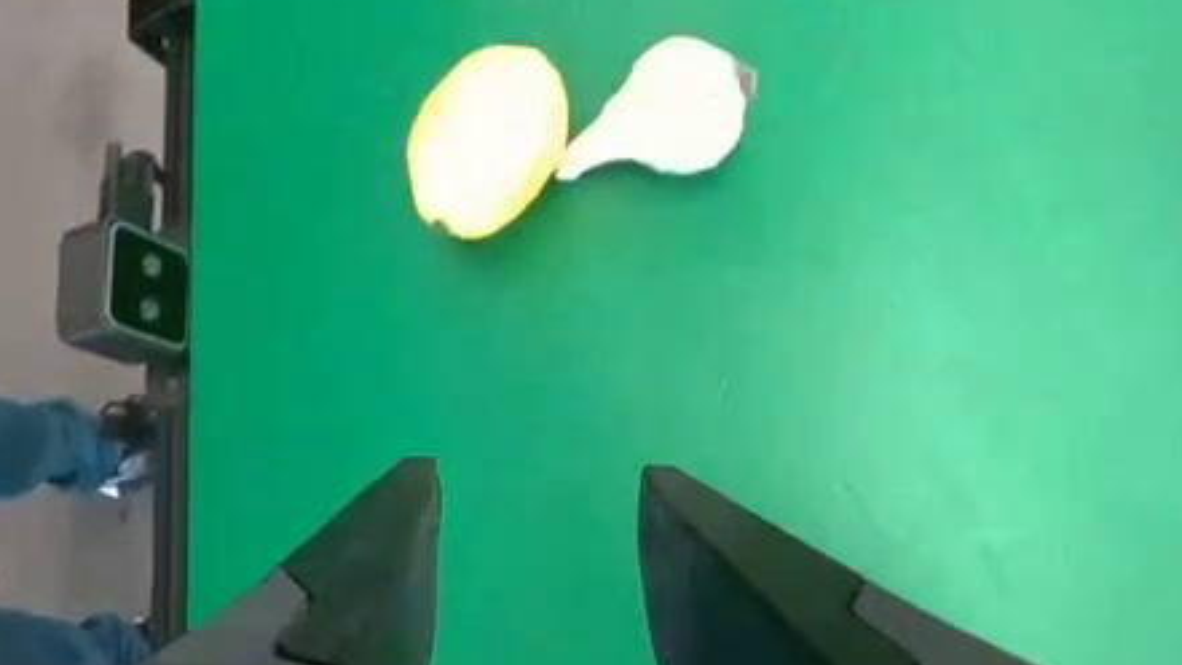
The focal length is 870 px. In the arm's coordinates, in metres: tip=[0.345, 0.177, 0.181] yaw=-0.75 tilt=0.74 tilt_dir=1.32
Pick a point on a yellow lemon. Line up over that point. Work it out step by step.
Yellow lemon: at (489, 138)
Where the gripper would land: (728, 554)
Offset right in the image ≈ -0.060 m
Offset up in the image ≈ 0.130 m
Image right, in the arm's axes = (cos(yaw), sin(yaw)) = (cos(-0.75), sin(-0.75)) = (0.732, -0.682)
Image up, in the arm's axes = (-sin(yaw), cos(yaw)) = (0.682, 0.732)
Move = offset right × image right + offset up × image up = -0.060 × (0.732, -0.682) + 0.130 × (0.682, 0.732) = (0.045, 0.136) m
Goal = tip + move = (0.345, 0.177) + (0.045, 0.136) = (0.390, 0.313) m
Length of the move = √(0.045² + 0.136²) = 0.143 m
Lined up to begin with (within 0.02 m)? 0.143 ≥ 0.02, so no
